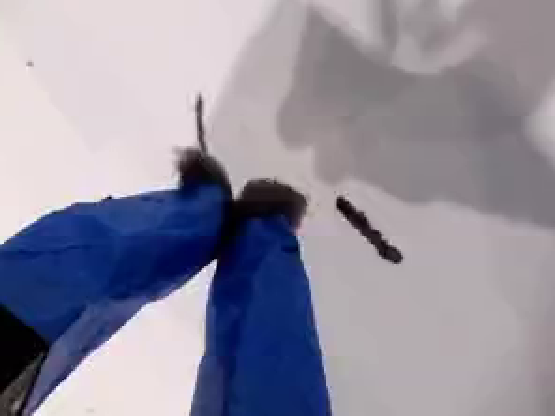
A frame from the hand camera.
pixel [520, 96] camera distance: 0.162m
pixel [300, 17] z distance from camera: 0.185m
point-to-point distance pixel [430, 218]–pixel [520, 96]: 0.028m
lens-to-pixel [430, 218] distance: 0.176m
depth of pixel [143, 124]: 0.216m
